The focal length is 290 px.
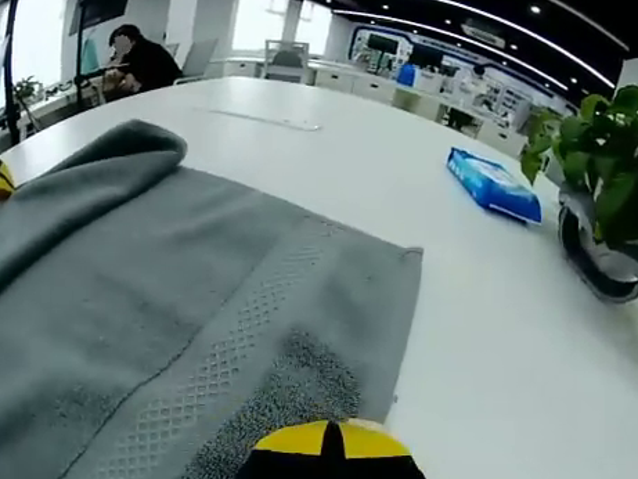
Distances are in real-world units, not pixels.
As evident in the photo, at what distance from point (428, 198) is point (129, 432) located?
0.341 meters

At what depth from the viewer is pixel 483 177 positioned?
351mm

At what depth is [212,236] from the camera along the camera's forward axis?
0.196 metres

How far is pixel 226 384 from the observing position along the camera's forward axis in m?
0.109

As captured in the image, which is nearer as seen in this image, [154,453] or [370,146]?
[154,453]

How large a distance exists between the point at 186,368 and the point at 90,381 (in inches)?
2.04

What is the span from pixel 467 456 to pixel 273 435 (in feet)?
0.323

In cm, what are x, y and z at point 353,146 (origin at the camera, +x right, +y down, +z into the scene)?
(5.2, -14.5, 43.2)

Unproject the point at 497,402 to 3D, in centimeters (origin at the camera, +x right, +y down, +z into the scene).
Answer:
(10.4, 9.0, 12.5)

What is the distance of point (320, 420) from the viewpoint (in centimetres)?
10.4

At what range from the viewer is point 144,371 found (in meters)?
0.105

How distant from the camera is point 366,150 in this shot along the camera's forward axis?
426 mm

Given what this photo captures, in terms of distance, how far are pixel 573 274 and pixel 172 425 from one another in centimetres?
42.7

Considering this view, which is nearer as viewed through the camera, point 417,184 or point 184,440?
point 184,440

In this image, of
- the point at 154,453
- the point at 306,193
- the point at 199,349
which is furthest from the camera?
the point at 306,193

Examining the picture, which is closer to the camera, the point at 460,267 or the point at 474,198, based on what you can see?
the point at 460,267

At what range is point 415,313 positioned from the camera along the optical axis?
6.84 inches

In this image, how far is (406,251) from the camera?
0.221 metres

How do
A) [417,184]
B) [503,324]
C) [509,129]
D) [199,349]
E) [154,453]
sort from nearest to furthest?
1. [154,453]
2. [199,349]
3. [503,324]
4. [417,184]
5. [509,129]

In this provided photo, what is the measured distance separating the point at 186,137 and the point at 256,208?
0.792ft

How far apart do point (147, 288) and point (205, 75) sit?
2356 mm

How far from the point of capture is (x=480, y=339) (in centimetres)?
16.3

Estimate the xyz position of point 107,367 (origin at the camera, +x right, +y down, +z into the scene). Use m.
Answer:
(-0.103, 0.056, 0.103)
